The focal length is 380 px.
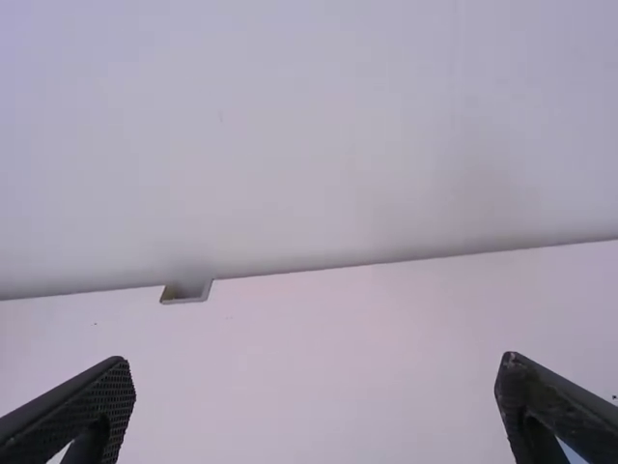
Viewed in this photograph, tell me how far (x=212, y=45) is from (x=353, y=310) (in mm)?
283

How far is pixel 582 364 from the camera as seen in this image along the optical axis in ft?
1.043

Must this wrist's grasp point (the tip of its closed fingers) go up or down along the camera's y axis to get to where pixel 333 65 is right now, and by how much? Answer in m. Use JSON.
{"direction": "up", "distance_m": 0.178}

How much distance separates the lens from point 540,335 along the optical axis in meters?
0.343

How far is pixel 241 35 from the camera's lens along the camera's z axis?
0.304m

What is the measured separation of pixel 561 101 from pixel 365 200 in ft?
0.636

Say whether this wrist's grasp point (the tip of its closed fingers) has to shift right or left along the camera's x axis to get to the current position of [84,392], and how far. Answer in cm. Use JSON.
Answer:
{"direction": "left", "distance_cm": 4.7}

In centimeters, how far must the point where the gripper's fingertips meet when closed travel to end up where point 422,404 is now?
26.9

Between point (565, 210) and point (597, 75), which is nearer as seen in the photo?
point (597, 75)

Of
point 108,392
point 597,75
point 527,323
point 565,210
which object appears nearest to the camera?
point 108,392

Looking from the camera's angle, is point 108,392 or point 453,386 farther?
point 453,386

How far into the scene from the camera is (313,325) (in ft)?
1.314

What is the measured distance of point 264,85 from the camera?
329 millimetres

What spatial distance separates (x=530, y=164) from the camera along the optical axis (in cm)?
36.5

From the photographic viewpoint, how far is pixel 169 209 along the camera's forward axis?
1.415ft

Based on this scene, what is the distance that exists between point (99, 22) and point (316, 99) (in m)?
0.187

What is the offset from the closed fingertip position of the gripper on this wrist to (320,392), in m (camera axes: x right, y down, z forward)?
(0.008, 0.109, 0.252)

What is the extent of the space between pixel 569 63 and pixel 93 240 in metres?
0.531

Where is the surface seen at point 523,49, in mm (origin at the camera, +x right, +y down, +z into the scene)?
(170, -148, 298)

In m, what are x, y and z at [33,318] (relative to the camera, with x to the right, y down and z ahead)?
(-0.364, 0.108, 0.493)

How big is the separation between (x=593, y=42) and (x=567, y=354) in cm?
25.5

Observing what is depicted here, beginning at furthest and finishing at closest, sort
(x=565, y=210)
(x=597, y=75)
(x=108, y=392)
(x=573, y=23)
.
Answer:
(x=565, y=210), (x=597, y=75), (x=573, y=23), (x=108, y=392)

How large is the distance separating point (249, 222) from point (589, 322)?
351 mm

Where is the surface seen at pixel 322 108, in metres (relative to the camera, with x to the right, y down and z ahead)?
(0.011, -0.115, 0.340)

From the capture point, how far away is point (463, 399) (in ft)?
1.043

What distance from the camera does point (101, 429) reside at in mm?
83

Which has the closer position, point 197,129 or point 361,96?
point 361,96
